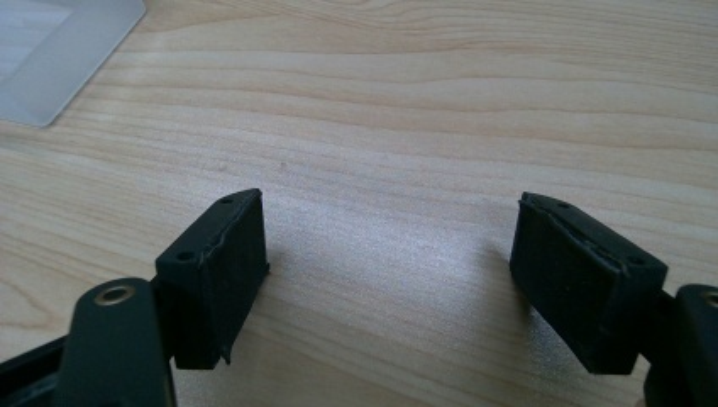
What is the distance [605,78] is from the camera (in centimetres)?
14.2

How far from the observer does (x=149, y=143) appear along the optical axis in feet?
0.411

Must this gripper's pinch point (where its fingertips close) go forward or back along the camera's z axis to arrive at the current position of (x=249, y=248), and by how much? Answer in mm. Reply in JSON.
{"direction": "back", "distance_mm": 32}

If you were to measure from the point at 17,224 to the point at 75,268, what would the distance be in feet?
0.086

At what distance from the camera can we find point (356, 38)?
0.151m

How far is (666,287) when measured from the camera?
0.103m

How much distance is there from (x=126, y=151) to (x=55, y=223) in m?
0.030

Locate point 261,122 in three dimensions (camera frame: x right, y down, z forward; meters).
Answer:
(-0.034, -0.028, 0.130)

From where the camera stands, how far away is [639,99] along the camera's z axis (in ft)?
0.450

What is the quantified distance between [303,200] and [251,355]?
0.046 m

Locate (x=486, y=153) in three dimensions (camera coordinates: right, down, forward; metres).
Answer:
(0.044, -0.017, 0.125)

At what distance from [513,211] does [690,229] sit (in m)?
0.054

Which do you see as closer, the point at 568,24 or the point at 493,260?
the point at 493,260

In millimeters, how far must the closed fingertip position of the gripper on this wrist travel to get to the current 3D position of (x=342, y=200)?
16

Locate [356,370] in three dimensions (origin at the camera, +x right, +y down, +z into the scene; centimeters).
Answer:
(0.0, 4.2, 9.3)

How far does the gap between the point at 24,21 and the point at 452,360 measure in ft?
0.687

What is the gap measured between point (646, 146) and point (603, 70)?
0.037 metres

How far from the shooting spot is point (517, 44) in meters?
0.150

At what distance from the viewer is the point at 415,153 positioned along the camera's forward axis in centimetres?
12.4

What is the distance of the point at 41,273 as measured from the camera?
0.341ft

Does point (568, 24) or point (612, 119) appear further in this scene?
point (568, 24)

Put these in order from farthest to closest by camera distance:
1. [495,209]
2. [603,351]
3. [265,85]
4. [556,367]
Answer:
[265,85] → [495,209] → [556,367] → [603,351]

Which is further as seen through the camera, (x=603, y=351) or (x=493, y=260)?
(x=493, y=260)

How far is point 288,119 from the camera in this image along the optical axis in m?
0.131

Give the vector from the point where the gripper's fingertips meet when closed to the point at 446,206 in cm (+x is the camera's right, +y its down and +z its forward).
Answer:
(1.9, -0.6, 0.3)

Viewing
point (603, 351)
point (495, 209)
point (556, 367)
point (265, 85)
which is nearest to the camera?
point (603, 351)

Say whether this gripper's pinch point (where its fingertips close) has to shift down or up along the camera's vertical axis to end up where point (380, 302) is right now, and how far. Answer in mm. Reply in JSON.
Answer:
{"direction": "down", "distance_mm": 21}
